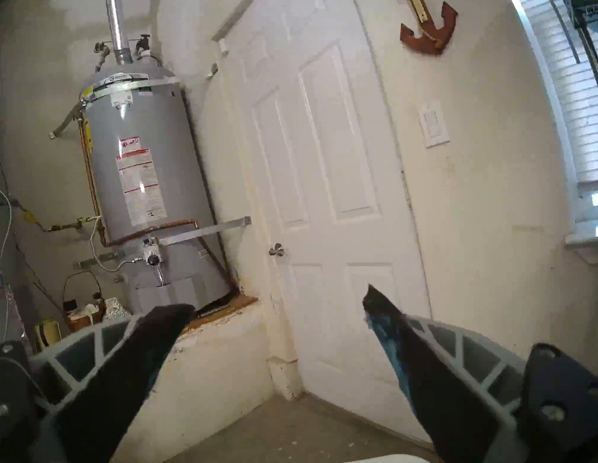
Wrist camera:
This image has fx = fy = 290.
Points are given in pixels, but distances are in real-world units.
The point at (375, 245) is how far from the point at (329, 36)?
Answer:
2.5 feet
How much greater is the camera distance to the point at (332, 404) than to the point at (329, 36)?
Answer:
1.6 feet
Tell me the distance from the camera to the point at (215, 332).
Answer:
4.7 feet
